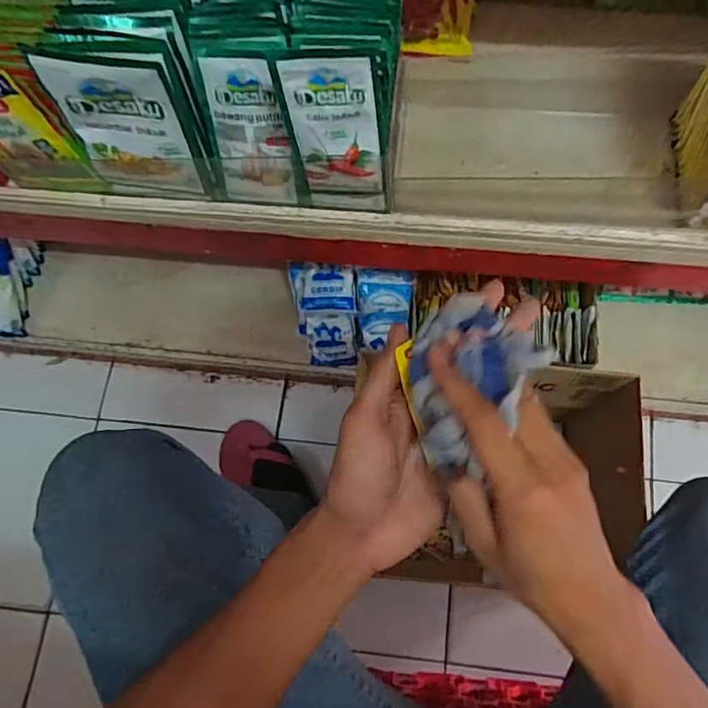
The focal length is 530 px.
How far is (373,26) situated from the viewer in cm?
35.7

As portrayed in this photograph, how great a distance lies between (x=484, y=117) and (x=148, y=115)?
251 millimetres

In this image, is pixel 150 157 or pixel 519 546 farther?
pixel 150 157

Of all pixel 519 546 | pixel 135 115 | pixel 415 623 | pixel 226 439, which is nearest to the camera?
pixel 519 546

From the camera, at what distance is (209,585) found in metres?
0.373

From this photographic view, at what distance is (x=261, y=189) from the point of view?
0.430 metres

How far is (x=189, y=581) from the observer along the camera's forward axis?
0.367 meters

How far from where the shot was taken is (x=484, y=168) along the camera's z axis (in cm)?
43.2

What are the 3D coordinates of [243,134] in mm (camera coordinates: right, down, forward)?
(-77, -155, 399)

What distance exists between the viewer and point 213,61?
368 millimetres

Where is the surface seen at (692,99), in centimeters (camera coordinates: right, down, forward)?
(25.1, -18.7, 39.0)

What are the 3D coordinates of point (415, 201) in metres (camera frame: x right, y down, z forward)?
(0.050, -0.118, 0.425)

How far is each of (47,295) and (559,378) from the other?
813 mm

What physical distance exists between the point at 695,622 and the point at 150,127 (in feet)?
1.864

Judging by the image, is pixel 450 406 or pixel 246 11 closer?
pixel 450 406

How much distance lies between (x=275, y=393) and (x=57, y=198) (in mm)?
488

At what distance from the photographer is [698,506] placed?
1.592ft

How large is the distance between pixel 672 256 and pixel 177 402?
742mm

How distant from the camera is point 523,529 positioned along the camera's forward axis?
0.874 ft

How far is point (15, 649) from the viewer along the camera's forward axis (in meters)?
0.926

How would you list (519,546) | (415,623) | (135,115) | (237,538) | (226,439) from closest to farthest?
(519,546) → (135,115) → (237,538) → (415,623) → (226,439)

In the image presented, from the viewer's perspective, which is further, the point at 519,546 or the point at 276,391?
the point at 276,391

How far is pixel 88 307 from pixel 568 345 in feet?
2.462
